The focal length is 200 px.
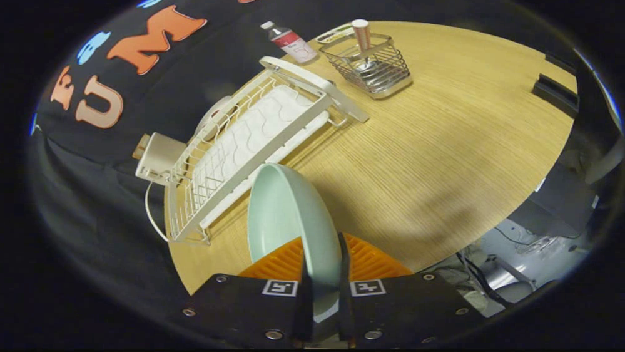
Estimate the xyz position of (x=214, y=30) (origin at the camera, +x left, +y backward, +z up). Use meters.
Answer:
(0.358, -0.481, 0.581)

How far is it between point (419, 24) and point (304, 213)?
471mm

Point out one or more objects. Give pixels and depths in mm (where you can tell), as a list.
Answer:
- dish rack (246,145): 394 mm
- plate (283,220)
- table (446,139): 199 mm

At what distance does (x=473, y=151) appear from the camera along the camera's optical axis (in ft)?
0.586

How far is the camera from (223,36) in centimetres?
51.8

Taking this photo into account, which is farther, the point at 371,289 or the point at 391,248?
the point at 391,248

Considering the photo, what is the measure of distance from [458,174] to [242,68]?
0.797 metres

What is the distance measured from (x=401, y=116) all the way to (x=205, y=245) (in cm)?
44.6

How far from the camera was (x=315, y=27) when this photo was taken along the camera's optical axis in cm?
60.0

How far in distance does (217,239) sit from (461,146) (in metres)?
0.434

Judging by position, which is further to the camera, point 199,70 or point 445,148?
point 199,70

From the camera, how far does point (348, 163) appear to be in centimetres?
25.9

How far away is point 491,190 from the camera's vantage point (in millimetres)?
158

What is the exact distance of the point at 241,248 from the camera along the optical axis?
0.317 meters

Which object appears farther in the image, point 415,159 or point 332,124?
point 332,124

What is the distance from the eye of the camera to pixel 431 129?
211mm

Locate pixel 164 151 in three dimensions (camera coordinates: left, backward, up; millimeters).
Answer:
(483, -537, 84)

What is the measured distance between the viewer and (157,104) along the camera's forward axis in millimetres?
612
